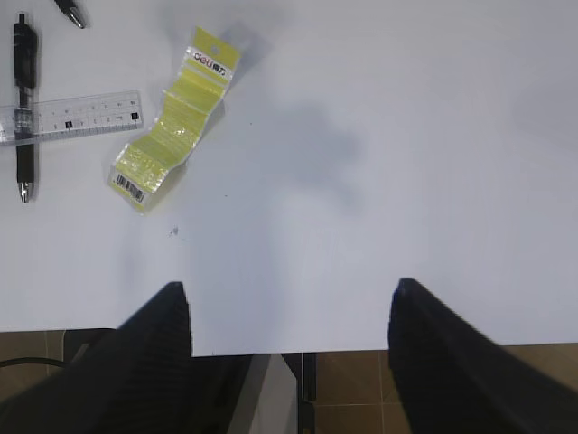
Operator: From where the camera sits, does pixel column 154, row 386 lie nearer than pixel column 257, row 219?
1) Yes 2) No
Robot: 1
Operator: How far away does pixel column 534, row 27 sit from the point where this was shot?
1) 33.2 cm 2) 64.0 cm 3) 17.2 cm 4) 123.5 cm
Robot: 1
Operator: is pixel column 429, row 101 closer than 20 cm to the camera
1) No 2) Yes
Robot: 1
